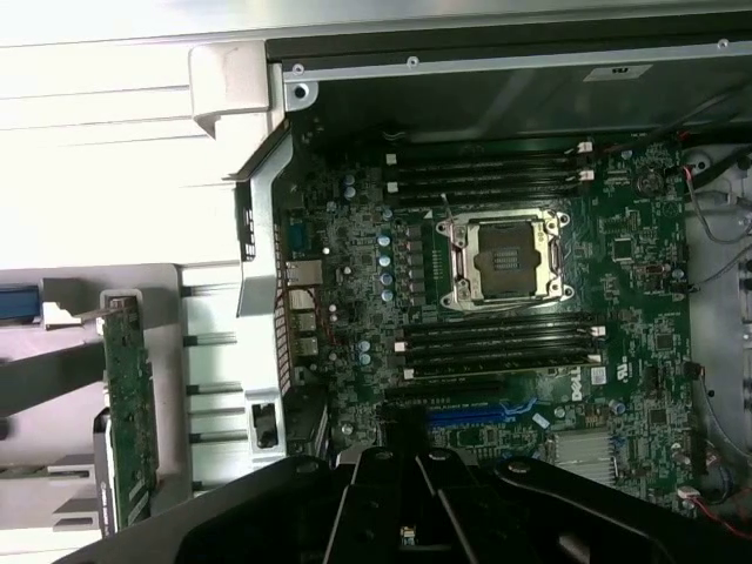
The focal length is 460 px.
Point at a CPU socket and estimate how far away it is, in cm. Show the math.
Position in the image: (505, 253)
Opposite edges: (451, 263), (560, 256)
Span in the image = √((560 − 451)² + (263 − 256)²) = 109 px
Physical span ≈ 8.3 cm
Distance = focal length × physical span / span in the image = 460 × 8.3 / 109 = 35.0 cm
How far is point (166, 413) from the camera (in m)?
0.367
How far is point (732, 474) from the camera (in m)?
0.361
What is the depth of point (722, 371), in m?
0.373
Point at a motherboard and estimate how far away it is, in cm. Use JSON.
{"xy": [491, 284], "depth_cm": 35.0}
